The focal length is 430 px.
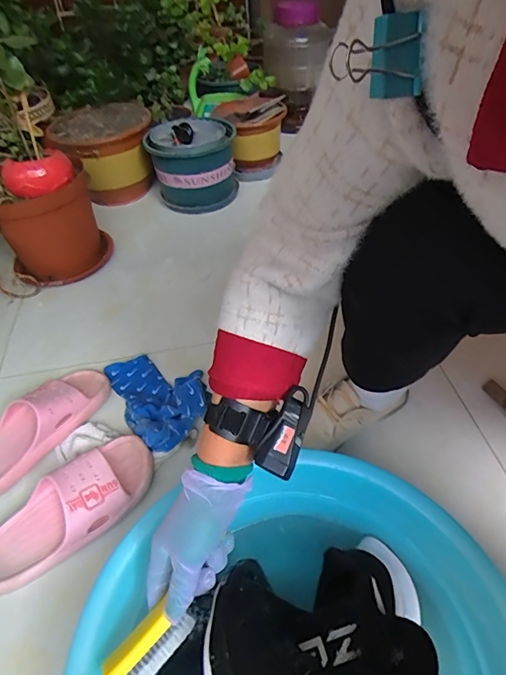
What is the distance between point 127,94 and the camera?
1305 millimetres

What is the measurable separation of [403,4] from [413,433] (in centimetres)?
59.3

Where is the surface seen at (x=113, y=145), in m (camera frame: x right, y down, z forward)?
(-0.352, -0.483, 1.085)

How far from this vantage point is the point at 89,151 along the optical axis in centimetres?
107.5

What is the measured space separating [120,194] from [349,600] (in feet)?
3.54

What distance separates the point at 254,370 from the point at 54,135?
101.8 centimetres

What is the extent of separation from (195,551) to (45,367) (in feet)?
1.89

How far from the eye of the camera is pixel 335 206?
0.975 ft

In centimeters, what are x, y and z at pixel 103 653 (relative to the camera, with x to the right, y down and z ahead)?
(-14.1, 29.7, 40.7)

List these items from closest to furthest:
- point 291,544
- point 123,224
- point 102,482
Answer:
point 291,544, point 102,482, point 123,224

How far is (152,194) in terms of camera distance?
1.23 m

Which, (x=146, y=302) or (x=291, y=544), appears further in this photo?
(x=146, y=302)

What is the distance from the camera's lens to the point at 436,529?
0.46m

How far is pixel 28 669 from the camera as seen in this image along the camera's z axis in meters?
0.50

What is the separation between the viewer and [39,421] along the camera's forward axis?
0.66m

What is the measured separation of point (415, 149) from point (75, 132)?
1.14 metres

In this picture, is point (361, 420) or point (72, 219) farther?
point (72, 219)

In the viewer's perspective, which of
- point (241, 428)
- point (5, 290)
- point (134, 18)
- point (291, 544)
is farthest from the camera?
point (134, 18)

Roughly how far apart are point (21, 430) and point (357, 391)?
20.42 inches

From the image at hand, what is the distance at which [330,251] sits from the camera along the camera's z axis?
1.067 feet

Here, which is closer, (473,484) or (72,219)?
(473,484)

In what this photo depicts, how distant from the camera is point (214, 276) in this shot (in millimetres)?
1010

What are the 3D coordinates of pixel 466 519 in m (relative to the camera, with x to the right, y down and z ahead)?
(0.288, 0.245, 0.582)
